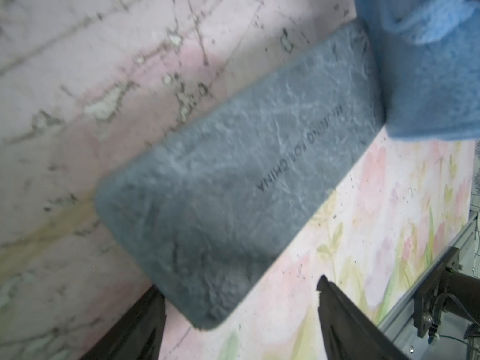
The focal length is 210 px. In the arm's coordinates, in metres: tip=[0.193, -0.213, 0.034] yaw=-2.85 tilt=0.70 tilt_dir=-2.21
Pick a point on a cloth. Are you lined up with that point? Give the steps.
Cloth: pixel (456, 50)
Spot straight below the gripper: (219, 273)
Error right in the picture ≈ 0.085 m
Error up in the picture ≈ 0.105 m
Picture right, in the arm's axes = (cos(yaw), sin(yaw)) = (cos(-2.85), sin(-2.85)) = (-0.958, -0.287)
Picture up, in the arm's axes = (-sin(yaw), cos(yaw)) = (0.287, -0.958)
Move = error right × picture right + error up × picture up = 0.085 × (-0.958, -0.287) + 0.105 × (0.287, -0.958) = (-0.051, -0.125) m
Target = tip + move = (0.193, -0.213) + (-0.051, -0.125) = (0.142, -0.338) m
Length of the move = √((-0.051)² + (-0.125)²) = 0.135 m
Lined up (within 0.02 m)? 0.135 ≥ 0.02, so no
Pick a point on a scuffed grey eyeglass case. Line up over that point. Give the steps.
Scuffed grey eyeglass case: pixel (209, 204)
Spot straight below the gripper: (219, 273)
Error right in the picture ≈ -0.020 m
Error up in the picture ≈ 0.044 m
Picture right, in the arm's axes = (cos(yaw), sin(yaw)) = (cos(-2.85), sin(-2.85)) = (-0.958, -0.287)
Picture up, in the arm's axes = (-sin(yaw), cos(yaw)) = (0.287, -0.958)
Move = error right × picture right + error up × picture up = -0.020 × (-0.958, -0.287) + 0.044 × (0.287, -0.958) = (0.032, -0.036) m
Target = tip + move = (0.193, -0.213) + (0.032, -0.036) = (0.225, -0.249) m
Length of the move = √(0.032² + (-0.036)²) = 0.048 m
Lined up before the move (within 0.02 m)? 0.048 ≥ 0.02, so no
